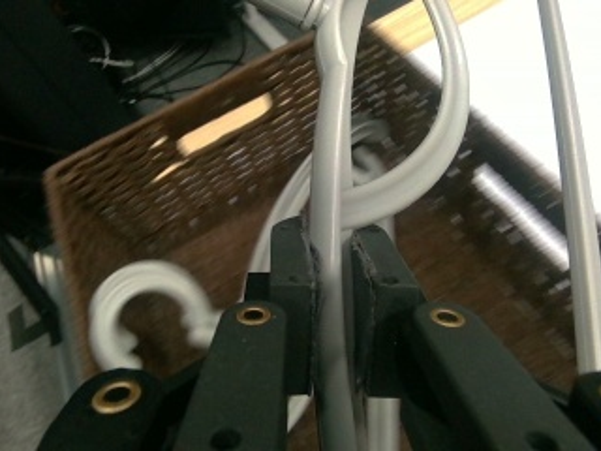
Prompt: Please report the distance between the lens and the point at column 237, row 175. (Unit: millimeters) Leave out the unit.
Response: 377

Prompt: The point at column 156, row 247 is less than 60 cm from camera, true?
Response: yep

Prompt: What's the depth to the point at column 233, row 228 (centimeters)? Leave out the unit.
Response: 37.3

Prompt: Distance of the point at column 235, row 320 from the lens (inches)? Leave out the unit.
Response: 2.8

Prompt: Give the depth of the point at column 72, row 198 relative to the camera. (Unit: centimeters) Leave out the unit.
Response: 29.2

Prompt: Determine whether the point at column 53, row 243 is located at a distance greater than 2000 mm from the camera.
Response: nope

